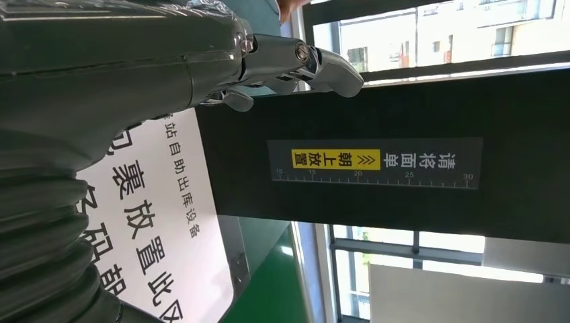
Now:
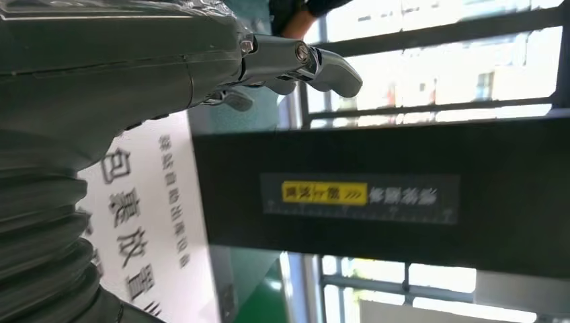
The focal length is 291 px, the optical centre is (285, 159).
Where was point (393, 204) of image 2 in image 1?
[409, 169]
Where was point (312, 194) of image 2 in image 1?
[323, 161]
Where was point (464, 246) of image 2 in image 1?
[484, 212]
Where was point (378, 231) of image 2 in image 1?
[392, 198]
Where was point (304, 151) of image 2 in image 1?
[313, 116]
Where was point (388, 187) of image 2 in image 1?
[404, 152]
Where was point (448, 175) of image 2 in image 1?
[470, 138]
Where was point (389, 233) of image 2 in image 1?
[404, 199]
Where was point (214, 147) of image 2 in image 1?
[218, 114]
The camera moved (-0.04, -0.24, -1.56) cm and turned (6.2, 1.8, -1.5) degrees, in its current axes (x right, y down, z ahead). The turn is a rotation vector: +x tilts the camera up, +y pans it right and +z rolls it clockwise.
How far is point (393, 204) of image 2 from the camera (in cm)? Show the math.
Match in image 1: (409, 169)
Lens distortion: small
With the camera's turn undone = (409, 169) rotated by (-6.2, -1.8, 1.5) degrees = (399, 204)
Parallax in x = 399 - 393 = 6 px, too small to triangulate
Estimated depth ≈ 27.6 cm
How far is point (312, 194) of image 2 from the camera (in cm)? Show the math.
Match in image 1: (323, 161)
Lens distortion: small
With the camera's turn undone = (323, 161) rotated by (-6.2, -1.8, 1.5) degrees = (313, 193)
Parallax in x = 313 - 312 = 1 px, too small to triangulate
Estimated depth ≈ 30.3 cm
